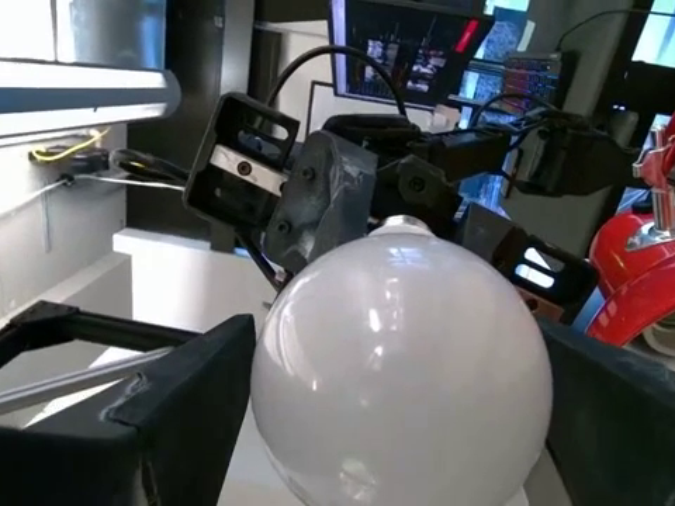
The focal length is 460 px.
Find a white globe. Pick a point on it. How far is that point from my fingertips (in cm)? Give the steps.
Where the fingertips would meet: pixel (390, 332), depth ~ 10.9 cm
White globe: pixel (401, 364), depth ~ 7.7 cm
Forward = object depth - fingertip depth = 7.7 - 10.9 = -3.2 cm
Right of the fingertips ~ -0.1 cm
Down from the fingertips ~ 0.0 cm
Distance = sqrt(forward**2 + right**2 + down**2) = sqrt((-3.2)**2 + (-0.1)**2 + 0.0**2) = 3.2 cm
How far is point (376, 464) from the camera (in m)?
0.077
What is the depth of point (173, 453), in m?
0.067
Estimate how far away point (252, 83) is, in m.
3.143
